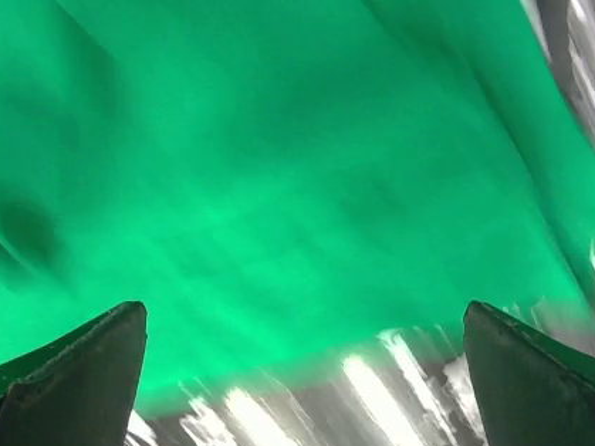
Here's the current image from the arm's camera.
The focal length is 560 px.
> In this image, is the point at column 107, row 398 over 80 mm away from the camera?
Yes.
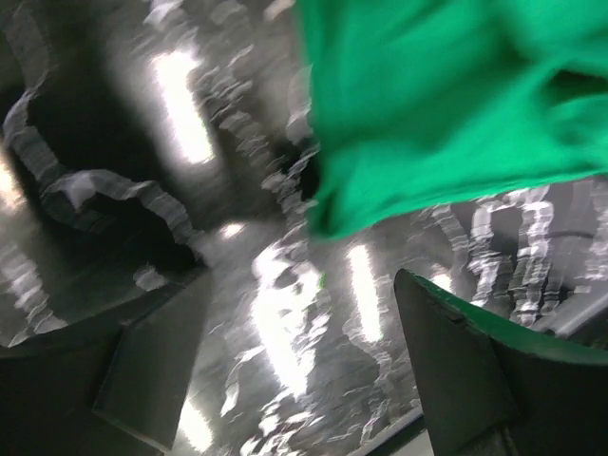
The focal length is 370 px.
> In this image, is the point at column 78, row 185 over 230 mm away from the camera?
No.
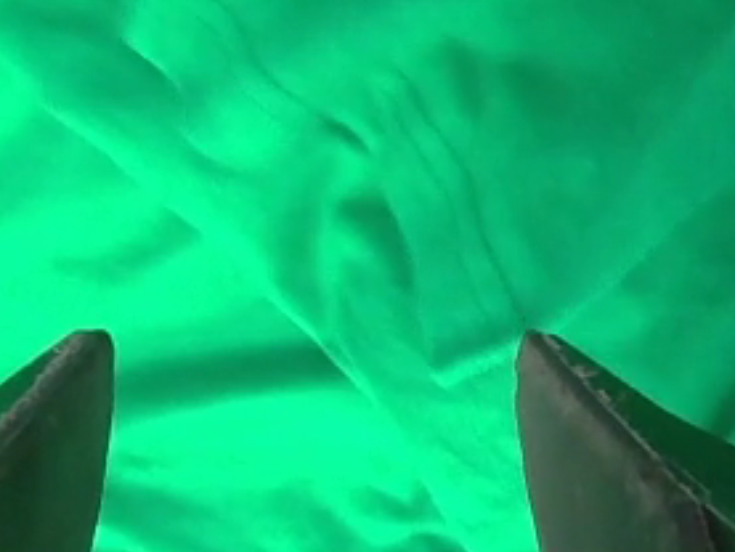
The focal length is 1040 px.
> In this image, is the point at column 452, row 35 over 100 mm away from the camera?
Yes.
